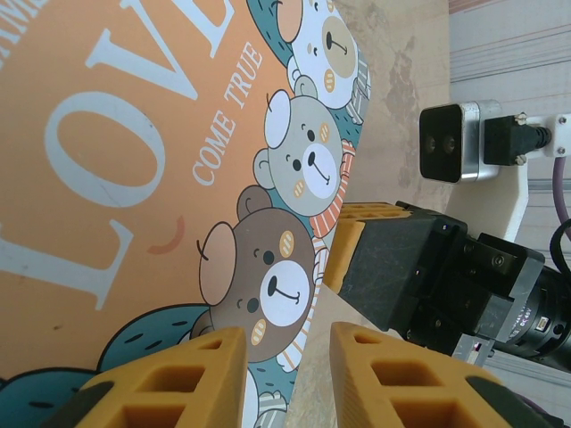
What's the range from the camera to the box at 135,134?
0.075 m.
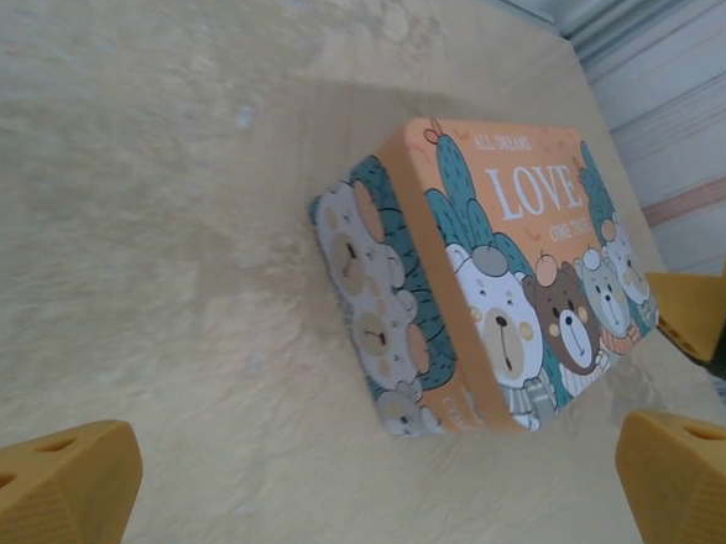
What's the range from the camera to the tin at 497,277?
0.191 m.
